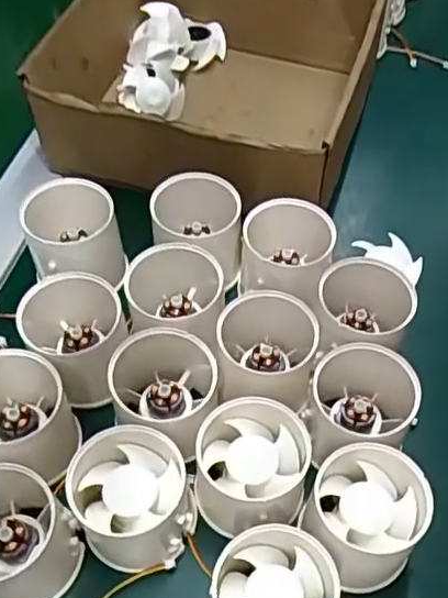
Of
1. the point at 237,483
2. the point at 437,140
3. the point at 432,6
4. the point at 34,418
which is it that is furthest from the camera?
the point at 432,6

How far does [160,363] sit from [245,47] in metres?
0.314

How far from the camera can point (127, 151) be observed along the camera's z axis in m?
0.432

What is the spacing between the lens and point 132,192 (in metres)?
0.462

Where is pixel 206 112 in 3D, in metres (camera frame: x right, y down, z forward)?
(-0.012, -0.135, 0.513)

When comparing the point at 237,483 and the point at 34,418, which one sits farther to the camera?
the point at 34,418

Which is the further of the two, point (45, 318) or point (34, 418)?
point (45, 318)

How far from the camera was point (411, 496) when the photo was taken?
0.282 metres

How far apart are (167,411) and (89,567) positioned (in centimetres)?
8.3

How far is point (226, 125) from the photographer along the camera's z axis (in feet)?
1.692

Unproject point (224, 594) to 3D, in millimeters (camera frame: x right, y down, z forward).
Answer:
(0, 127, 265)

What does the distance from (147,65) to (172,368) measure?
245 mm

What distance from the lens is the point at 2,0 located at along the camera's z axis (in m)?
1.221

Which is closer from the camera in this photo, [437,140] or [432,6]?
[437,140]

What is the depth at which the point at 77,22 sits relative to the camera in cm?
47.2

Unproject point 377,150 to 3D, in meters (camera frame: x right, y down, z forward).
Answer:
(0.123, -0.116, 0.541)

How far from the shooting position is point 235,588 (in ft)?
0.871

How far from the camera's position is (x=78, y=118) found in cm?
42.3

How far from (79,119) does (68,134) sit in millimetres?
19

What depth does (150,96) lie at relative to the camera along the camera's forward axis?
0.483m

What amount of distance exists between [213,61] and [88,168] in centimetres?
15.7

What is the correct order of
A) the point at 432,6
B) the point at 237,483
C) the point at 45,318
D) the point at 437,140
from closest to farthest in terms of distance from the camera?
1. the point at 237,483
2. the point at 45,318
3. the point at 437,140
4. the point at 432,6

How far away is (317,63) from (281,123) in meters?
0.072
